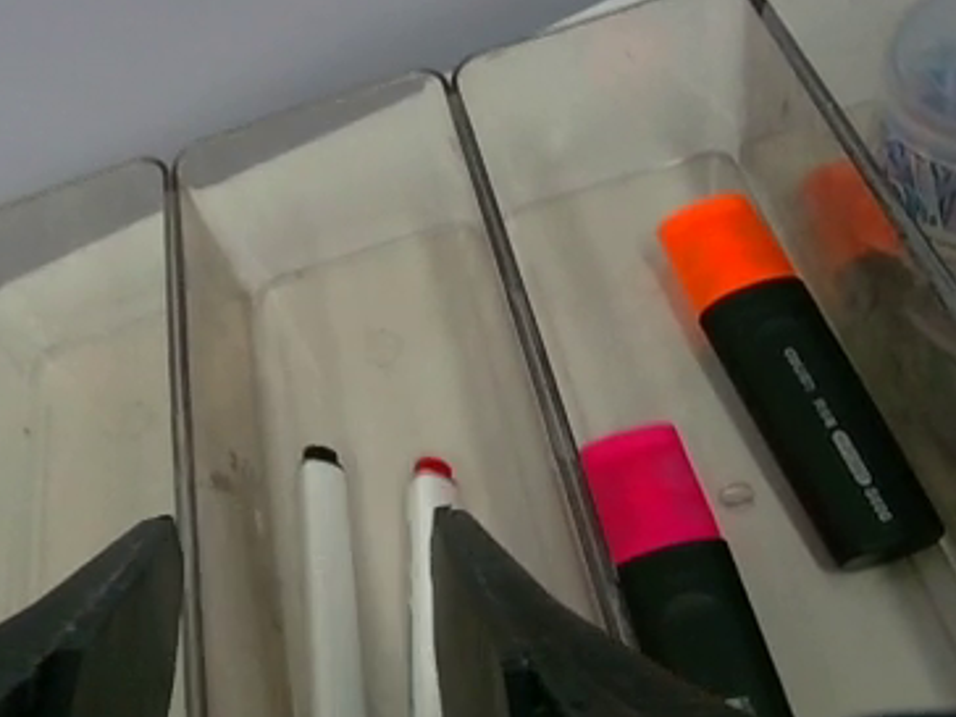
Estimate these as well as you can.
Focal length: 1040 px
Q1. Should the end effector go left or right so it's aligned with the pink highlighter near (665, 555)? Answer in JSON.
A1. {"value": "right"}

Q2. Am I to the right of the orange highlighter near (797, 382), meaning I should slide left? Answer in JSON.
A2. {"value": false}

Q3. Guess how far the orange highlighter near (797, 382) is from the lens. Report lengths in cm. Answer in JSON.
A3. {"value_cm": 24.1}

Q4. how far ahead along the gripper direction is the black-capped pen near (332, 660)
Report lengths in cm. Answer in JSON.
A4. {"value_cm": 2.9}

